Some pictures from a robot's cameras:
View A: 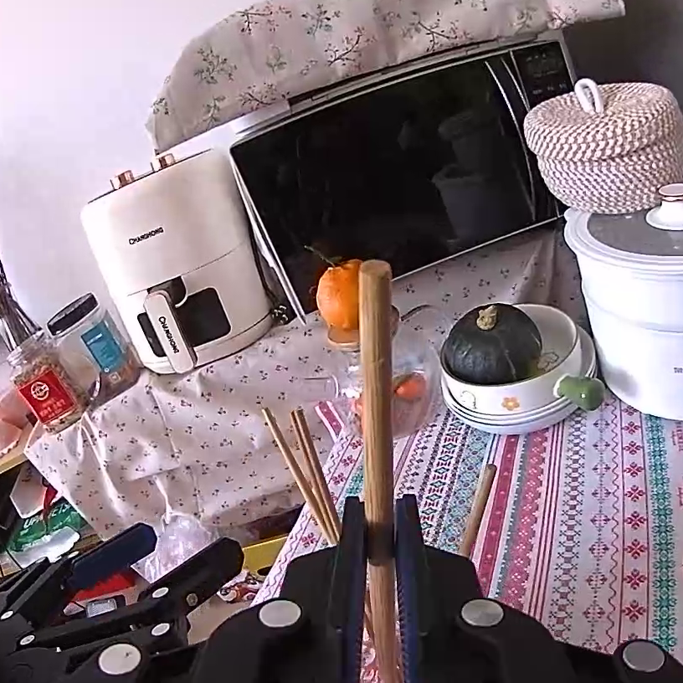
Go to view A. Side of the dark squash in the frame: right.
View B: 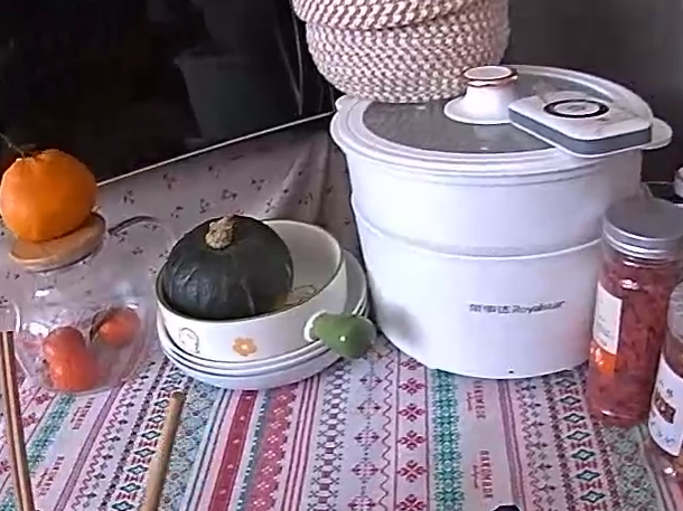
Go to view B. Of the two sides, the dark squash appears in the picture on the left.
